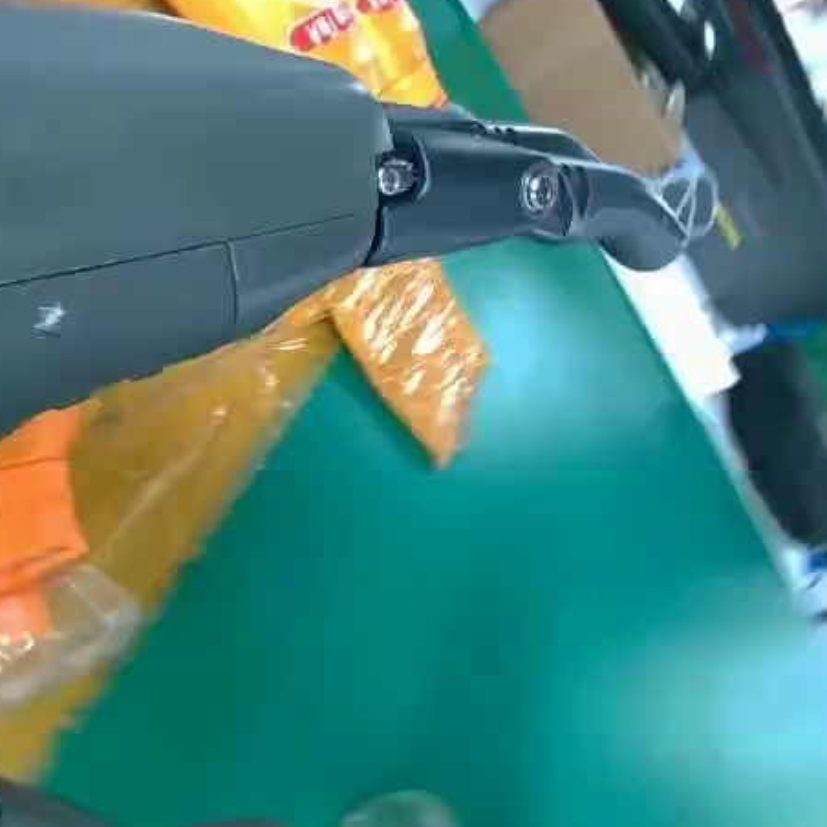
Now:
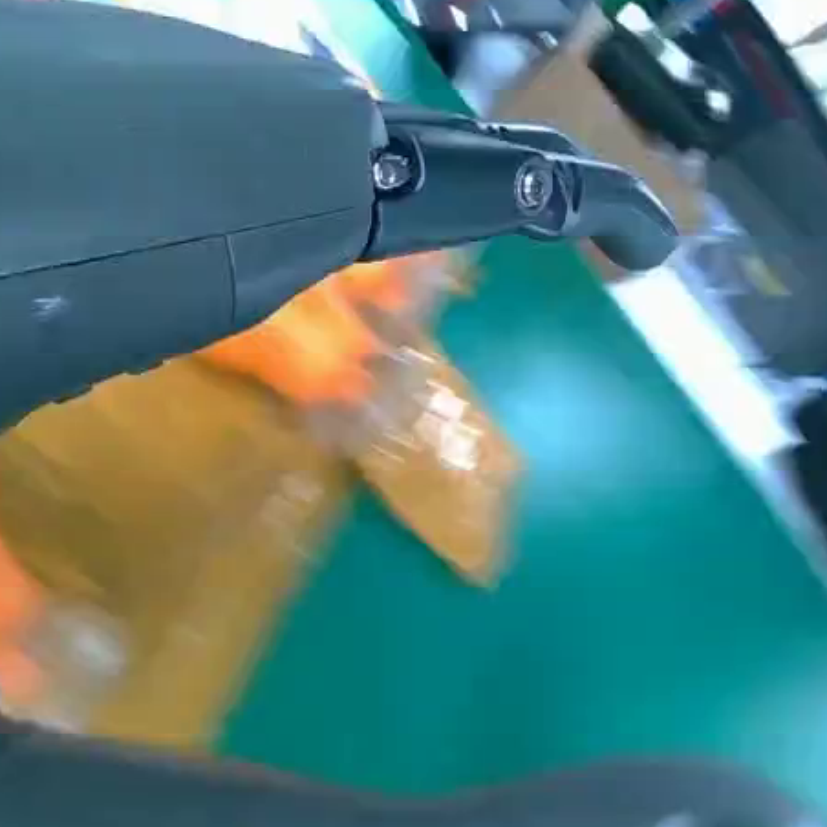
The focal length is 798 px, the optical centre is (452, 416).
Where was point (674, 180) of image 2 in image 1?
[656, 112]
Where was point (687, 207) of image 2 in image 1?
[665, 145]
